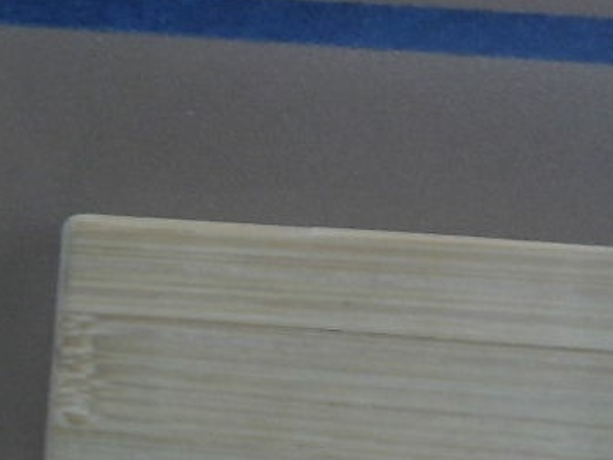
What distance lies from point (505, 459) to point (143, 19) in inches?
4.71

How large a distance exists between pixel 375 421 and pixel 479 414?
20mm

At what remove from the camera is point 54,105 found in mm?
177

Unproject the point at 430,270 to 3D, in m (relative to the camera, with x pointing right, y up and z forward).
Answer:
(0.024, -0.008, 0.156)

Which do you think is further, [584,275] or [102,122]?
[102,122]

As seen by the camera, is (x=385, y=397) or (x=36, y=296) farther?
(x=36, y=296)

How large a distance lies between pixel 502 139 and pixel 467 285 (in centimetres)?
3.5

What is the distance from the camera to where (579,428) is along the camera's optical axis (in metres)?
0.153

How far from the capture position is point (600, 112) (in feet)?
0.554

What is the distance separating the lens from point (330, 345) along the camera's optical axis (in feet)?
0.514

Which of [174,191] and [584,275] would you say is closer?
[584,275]

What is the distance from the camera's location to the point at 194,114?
17.4cm

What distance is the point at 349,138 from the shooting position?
0.172 metres

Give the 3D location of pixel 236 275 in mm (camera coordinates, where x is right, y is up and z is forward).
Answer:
(-14, -9, 158)

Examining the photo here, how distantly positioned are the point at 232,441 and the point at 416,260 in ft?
0.167

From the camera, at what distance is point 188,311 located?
0.520ft

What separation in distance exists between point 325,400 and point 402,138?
0.191 feet

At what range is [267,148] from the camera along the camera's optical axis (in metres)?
0.173

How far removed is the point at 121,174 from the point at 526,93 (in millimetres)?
90

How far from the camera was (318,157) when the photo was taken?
0.173m

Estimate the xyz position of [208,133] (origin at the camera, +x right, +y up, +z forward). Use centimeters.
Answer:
(-2.1, 2.1, 17.4)
